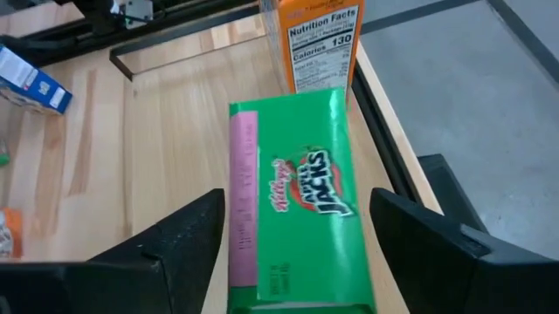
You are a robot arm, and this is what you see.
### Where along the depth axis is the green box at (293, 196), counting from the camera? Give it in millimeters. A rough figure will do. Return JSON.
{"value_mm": 83}

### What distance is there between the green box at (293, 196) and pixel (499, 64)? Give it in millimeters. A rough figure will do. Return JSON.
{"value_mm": 1661}

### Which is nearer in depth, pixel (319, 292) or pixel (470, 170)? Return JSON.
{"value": "pixel (319, 292)"}

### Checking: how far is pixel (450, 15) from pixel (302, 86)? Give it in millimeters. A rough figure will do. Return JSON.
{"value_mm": 1710}

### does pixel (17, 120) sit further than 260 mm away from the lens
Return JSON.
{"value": true}

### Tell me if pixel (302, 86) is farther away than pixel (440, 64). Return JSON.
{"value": false}

